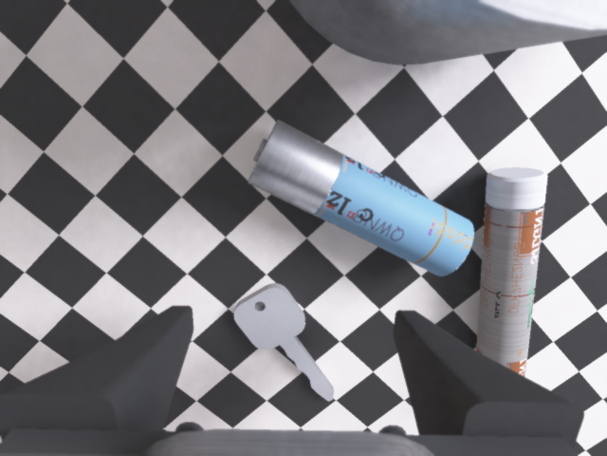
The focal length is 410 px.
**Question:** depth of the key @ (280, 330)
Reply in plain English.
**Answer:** I'd estimate 0.15 m.

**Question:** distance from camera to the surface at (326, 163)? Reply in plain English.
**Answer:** Close to 0.12 m.

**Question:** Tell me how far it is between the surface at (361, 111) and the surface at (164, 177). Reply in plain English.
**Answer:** Somewhere around 0.07 m.

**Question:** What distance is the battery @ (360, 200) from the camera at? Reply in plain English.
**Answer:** The depth is 0.12 m.

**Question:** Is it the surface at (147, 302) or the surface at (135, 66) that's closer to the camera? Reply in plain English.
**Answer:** The surface at (135, 66), I think.

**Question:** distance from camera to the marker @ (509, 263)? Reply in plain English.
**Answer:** Somewhere near 0.13 m.

